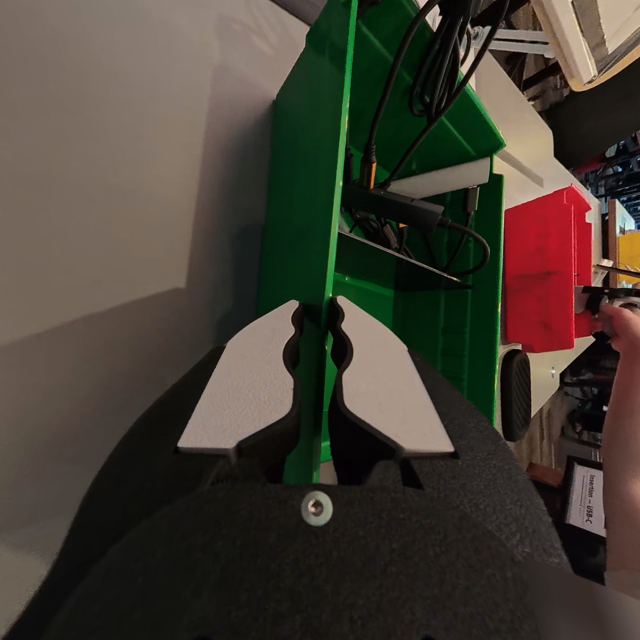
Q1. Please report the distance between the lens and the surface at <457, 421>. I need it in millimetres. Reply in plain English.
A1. The surface at <457, 421> sits about 70 mm away.

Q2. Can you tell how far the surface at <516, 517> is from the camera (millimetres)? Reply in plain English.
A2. That's 52 mm.

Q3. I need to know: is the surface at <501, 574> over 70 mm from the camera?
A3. No.

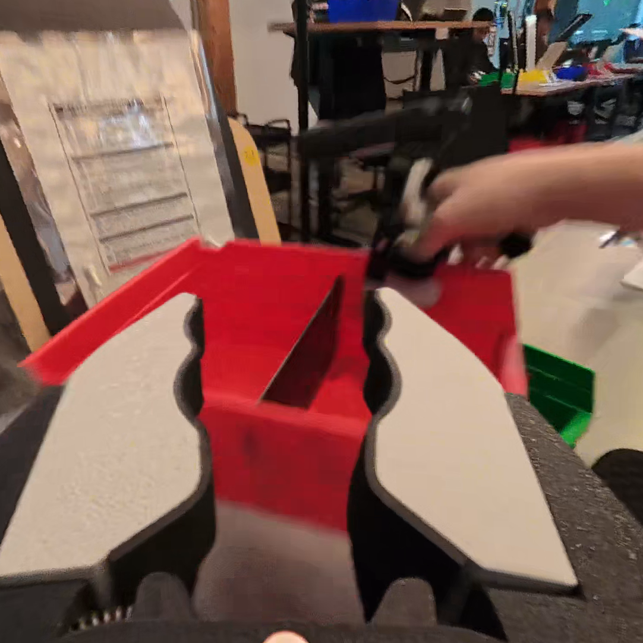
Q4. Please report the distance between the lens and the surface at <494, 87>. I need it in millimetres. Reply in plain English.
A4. The surface at <494, 87> sits about 1767 mm away.

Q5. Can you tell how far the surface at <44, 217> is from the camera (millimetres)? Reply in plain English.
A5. That's 459 mm.

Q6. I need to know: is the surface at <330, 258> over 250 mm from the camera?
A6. Yes.

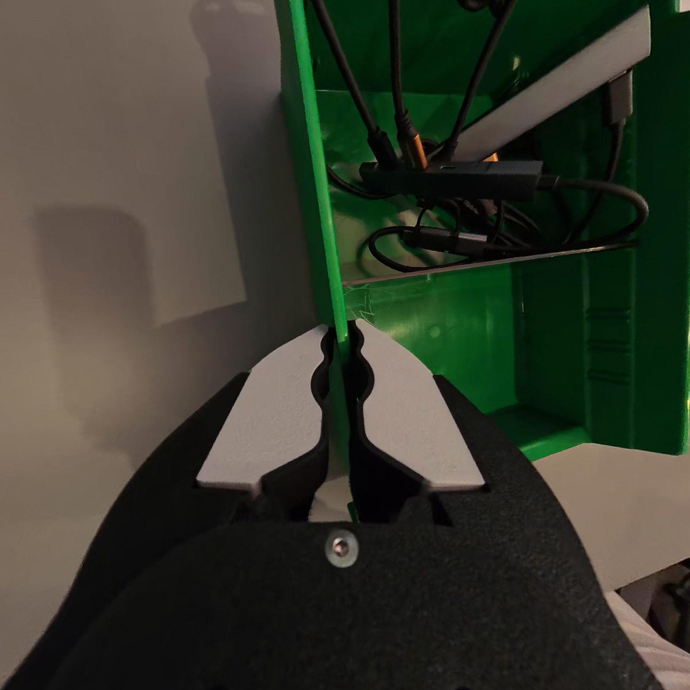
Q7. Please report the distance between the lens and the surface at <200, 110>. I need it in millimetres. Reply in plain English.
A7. The surface at <200, 110> sits about 176 mm away.

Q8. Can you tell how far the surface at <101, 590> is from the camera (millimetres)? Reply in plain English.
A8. That's 47 mm.

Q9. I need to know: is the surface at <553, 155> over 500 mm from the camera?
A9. No.

